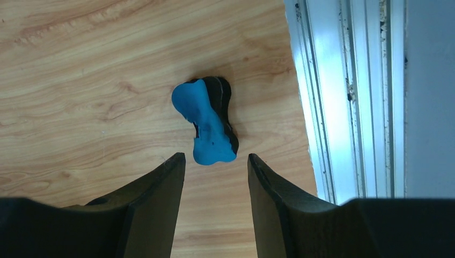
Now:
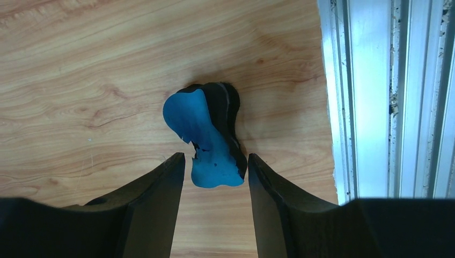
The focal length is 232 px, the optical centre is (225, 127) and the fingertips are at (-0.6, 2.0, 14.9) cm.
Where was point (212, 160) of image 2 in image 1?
[210, 139]
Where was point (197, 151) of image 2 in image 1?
[198, 131]
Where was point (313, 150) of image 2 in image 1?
[290, 130]
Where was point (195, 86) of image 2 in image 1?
[196, 79]
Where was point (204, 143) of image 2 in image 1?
[203, 125]
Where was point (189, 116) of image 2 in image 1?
[192, 102]
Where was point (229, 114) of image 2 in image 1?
[223, 102]
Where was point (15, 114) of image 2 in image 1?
[38, 111]
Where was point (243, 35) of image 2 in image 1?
[232, 39]
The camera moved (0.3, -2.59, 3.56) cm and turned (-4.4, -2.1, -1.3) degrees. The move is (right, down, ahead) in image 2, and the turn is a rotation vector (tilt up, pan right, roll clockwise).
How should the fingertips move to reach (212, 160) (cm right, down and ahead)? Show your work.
Same point in image 1: (210, 139)
Lens distortion: small
Without the rotation = (210, 139) rotated by (4.4, 2.1, 1.3) degrees = (218, 121)
Shift in y = 121 - 160 = -39 px
Pixels from centre = 121 - 127 = -6 px
Depth = (focal length × move down - pixels from centre × move ahead) / shift = (232 × (-2.59) - (-6) × 3.56) / (-39) = (-600.88 - (-21.36)) / (-39) = -579.52 / (-39) = 14.9 cm
Right of the camera = (x - centre x) × depth / focal length = (212 - 225) × 14.9 / 232 = -0.8 cm
Down from the camera = (y - centre y) × depth / focal length = (160 - 127) × 14.9 / 232 = 2.1 cm
Offset = (right, down, depth) - fingertips = (-0.8, 2.1, 14.9) - (-0.6, 2.0, 14.9) = (-0.2, 0.1, 0.0) cm
Would the fingertips close on that exact spot? yes
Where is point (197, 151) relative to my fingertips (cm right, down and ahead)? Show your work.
Same point in image 1: (198, 131)
Lens distortion: small
Without the rotation = (198, 131) rotated by (4.4, 2.1, 1.3) degrees = (207, 113)
Shift in y = 113 - 151 = -38 px
Pixels from centre = 113 - 127 = -14 px
Depth = (focal length × move down - pixels from centre × move ahead) / shift = (232 × (-2.59) - (-14) × 3.56) / (-38) = (-600.88 - (-49.84)) / (-38) = -551.04 / (-38) = 14.5 cm
Right of the camera = (x - centre x) × depth / focal length = (197 - 225) × 14.5 / 232 = -1.8 cm
Down from the camera = (y - centre y) × depth / focal length = (151 - 127) × 14.5 / 232 = 1.5 cm
Offset = (right, down, depth) - fingertips = (-1.8, 1.5, 14.5) - (-0.6, 2.0, 14.9) = (-1.2, -0.5, -0.4) cm
Would the fingertips close on that exact spot? yes
